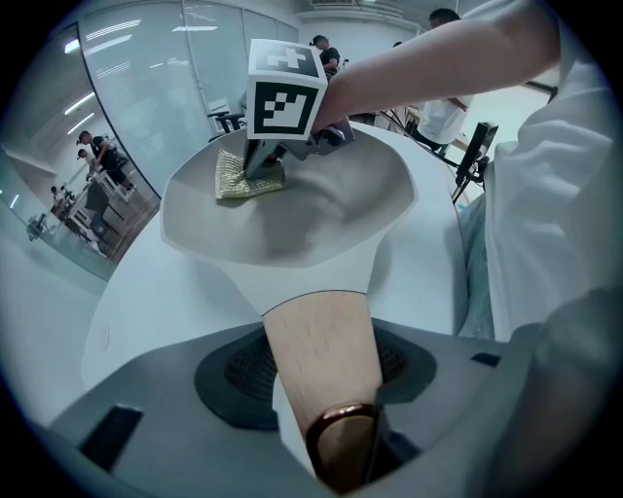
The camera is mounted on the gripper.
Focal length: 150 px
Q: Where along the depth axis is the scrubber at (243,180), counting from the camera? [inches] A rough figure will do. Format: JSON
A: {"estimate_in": 9}
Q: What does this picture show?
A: It shows a fisheye view of a hand-held gripper pressing a yellowish-green pad inside a pale pan, with people in a bright room behind.
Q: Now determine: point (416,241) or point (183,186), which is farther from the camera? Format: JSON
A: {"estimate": "point (416,241)"}
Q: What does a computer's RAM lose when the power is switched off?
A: The data stored in it
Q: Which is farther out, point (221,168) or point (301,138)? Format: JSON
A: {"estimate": "point (221,168)"}
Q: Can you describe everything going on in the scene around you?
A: A pale pan with a wooden-looking handle sits over a white surface, and a person's arm reaches in to where a gripper with a black-and-white marker cube holds a yellowish-green pad against the inside of the pan. Frosted glass panels and several people are in the room behind. A person in white stands close by on the right.
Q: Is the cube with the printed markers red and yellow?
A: No, the marker cube is black and white.
